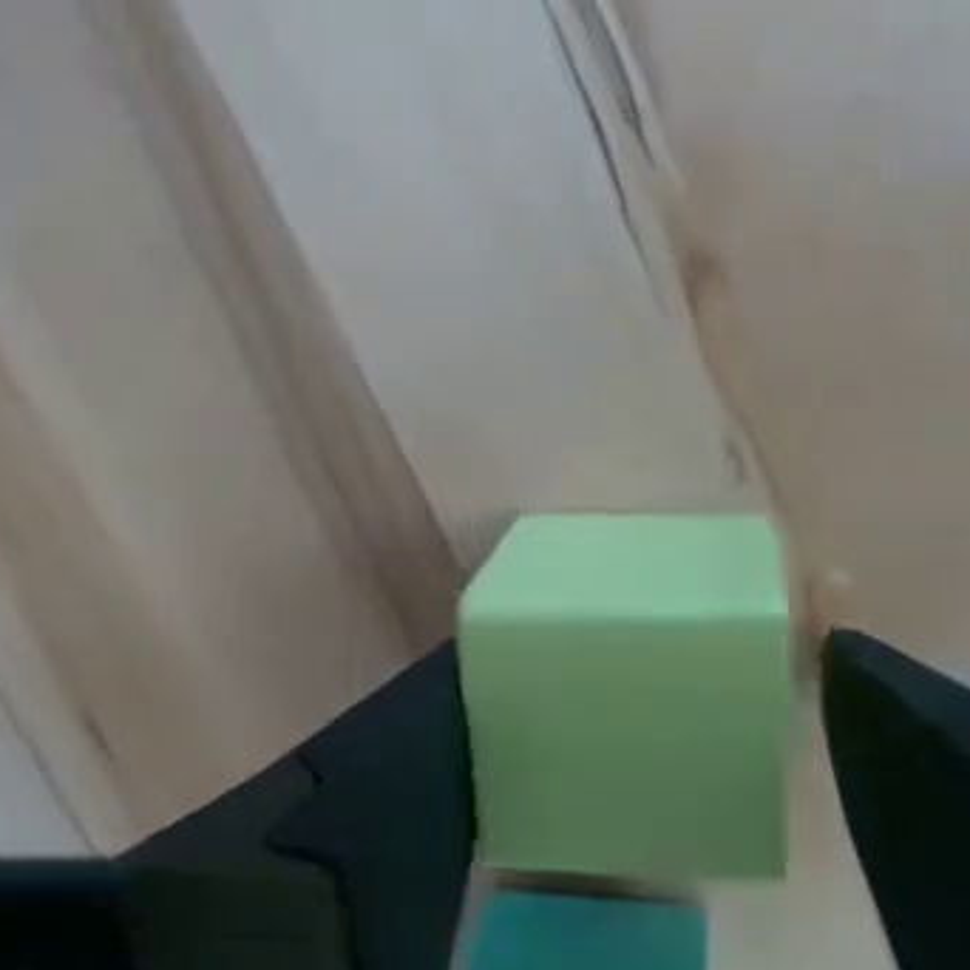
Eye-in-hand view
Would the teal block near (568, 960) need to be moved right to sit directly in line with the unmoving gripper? yes
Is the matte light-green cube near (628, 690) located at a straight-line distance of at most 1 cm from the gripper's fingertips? no
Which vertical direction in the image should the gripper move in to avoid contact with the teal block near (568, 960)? up
